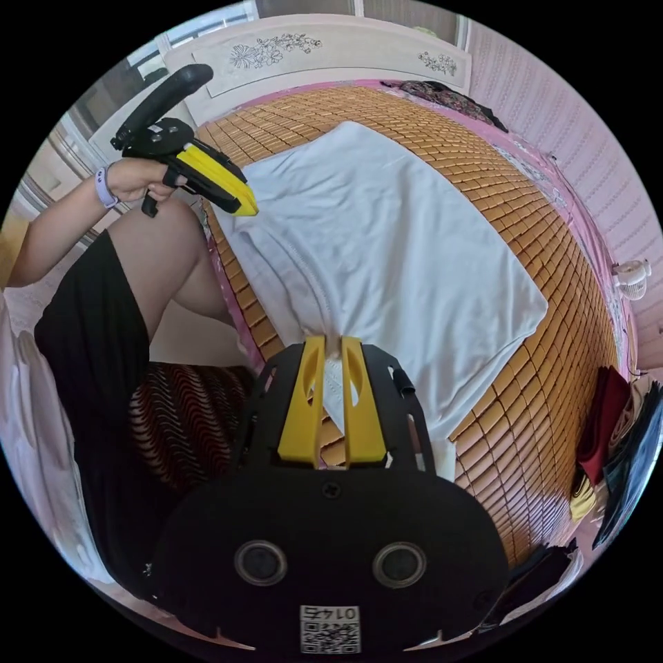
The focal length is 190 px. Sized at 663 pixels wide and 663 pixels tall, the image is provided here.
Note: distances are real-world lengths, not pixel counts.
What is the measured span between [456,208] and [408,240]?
148 millimetres

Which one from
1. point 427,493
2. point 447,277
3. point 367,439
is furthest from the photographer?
point 447,277

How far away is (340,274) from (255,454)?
0.684ft

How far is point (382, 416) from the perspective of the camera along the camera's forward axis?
0.07 meters

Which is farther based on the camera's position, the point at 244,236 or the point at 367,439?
the point at 244,236

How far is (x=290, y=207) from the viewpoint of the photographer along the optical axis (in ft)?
0.81

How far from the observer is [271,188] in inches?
10.18

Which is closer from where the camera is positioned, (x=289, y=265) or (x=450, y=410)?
(x=450, y=410)

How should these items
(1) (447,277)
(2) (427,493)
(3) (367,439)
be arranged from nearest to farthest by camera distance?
1. (2) (427,493)
2. (3) (367,439)
3. (1) (447,277)

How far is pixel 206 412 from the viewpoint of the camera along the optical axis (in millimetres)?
401

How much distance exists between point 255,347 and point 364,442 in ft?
0.63

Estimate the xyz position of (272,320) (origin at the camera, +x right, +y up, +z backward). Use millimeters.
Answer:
(-70, 21, -219)

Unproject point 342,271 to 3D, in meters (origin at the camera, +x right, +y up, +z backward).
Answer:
(0.012, 0.082, -0.226)

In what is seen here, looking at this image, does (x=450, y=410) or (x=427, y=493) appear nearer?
(x=427, y=493)

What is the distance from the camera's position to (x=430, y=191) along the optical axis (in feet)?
0.82

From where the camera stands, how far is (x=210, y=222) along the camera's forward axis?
0.26 metres

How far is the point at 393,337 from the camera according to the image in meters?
0.21

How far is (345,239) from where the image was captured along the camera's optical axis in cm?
23.4

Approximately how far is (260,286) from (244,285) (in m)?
0.03

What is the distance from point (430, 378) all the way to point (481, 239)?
0.25 meters

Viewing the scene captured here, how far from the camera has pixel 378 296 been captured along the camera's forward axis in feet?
0.71

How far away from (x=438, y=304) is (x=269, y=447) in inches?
9.29

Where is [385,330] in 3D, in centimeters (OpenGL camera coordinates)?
(5.9, 1.0, -21.1)
